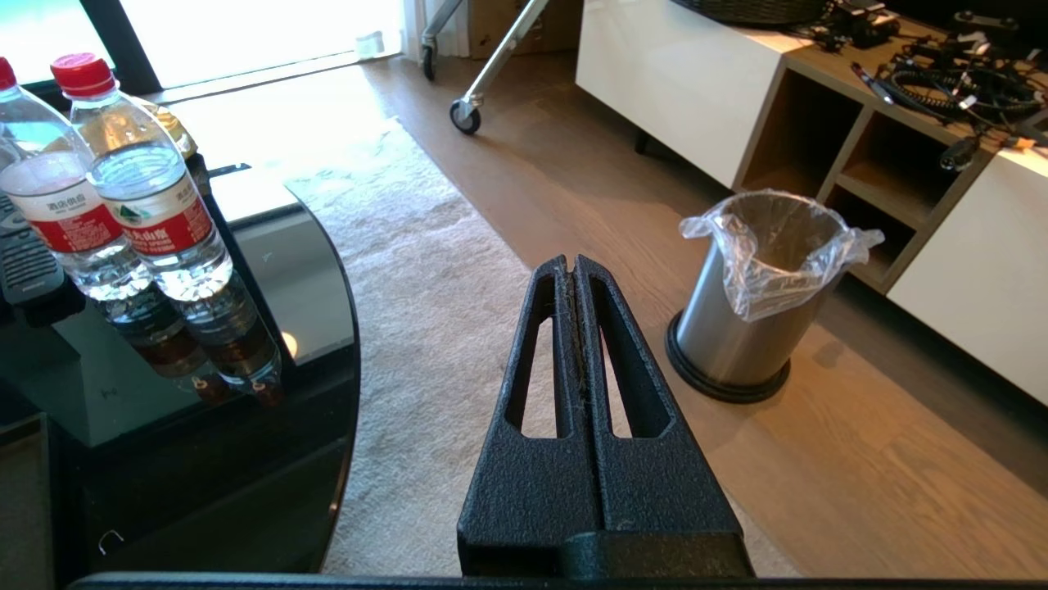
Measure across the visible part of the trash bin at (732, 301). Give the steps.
Actual span ≈ 36.6 cm
Opposite edges: (681, 375), (805, 198)
Span in the image = √((805 - 681)² + (375 - 198)²) = 216 px
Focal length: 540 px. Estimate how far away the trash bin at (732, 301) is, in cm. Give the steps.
Depth = focal length × actual span / span in the image = 540 × 36.6 / 216 = 91.5 cm
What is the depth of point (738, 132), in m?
1.138
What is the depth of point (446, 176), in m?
1.407
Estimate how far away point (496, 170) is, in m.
1.440
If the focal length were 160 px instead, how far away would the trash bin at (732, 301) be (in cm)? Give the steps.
Depth = focal length × actual span / span in the image = 160 × 36.6 / 216 = 27.1 cm
